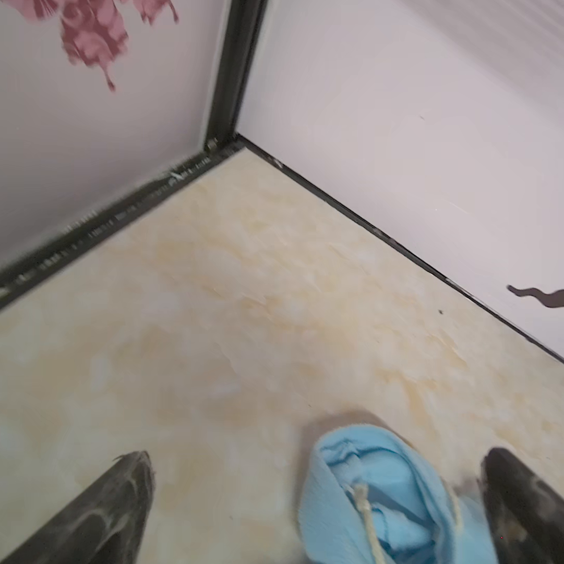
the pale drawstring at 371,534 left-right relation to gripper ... right
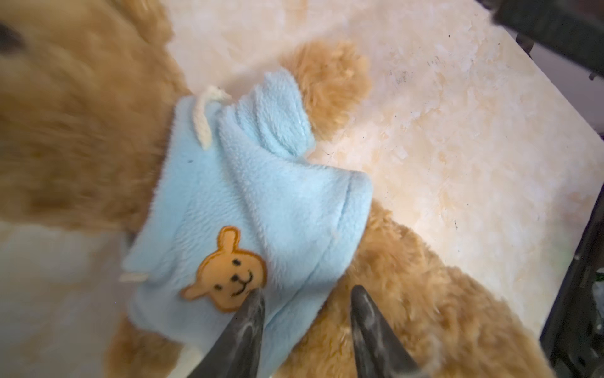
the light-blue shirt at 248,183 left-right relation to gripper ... left
